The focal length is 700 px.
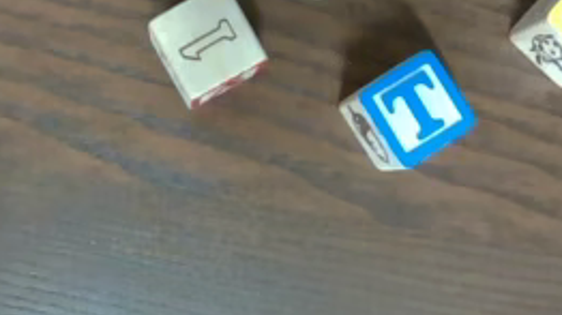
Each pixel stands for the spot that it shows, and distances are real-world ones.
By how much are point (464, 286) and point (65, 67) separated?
6.67 inches

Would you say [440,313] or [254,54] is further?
[440,313]

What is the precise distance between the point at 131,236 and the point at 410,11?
13.4 centimetres

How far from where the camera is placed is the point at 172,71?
0.233 meters

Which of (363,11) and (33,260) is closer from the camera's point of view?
(33,260)

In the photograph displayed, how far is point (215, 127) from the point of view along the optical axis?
10.17 inches

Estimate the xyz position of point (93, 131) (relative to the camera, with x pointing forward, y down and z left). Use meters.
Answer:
(0.252, -0.009, 0.070)

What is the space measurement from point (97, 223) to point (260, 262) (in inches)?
2.43

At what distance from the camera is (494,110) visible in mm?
273

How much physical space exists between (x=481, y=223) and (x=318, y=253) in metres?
0.062

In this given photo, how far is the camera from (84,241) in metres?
0.250

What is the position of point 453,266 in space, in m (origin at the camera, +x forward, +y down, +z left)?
(0.269, 0.041, -0.063)

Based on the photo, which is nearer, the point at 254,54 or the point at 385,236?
the point at 254,54

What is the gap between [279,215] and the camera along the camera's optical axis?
0.855 ft

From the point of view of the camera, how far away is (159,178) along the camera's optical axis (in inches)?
10.03

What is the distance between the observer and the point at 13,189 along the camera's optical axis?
24.7cm

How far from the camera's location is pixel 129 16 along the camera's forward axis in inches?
10.05

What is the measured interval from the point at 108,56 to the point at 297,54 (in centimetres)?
7.0

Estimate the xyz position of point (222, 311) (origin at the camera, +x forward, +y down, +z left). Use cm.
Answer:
(25.6, 5.7, 2.2)

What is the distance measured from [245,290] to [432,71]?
10.1 centimetres

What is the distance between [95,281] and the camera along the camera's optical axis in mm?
250
